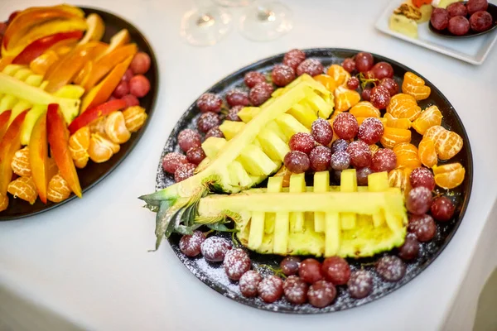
[request] the red grape at (215, 248), width
[reply] Approximately 2.7 cm.
[request] In the real world, how long is the wine glass base at (205, 26)?
[reply] Approximately 7.4 cm.
[request] Could you tell me how far apart the red grape at (215, 248) and the peeled tangerine at (79, 146) really are?
[reply] Approximately 23.3 cm.
